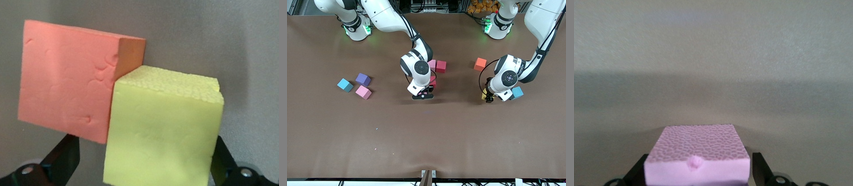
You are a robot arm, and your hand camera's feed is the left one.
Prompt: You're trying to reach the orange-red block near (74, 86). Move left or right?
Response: Left

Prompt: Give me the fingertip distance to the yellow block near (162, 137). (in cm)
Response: About 5.3 cm

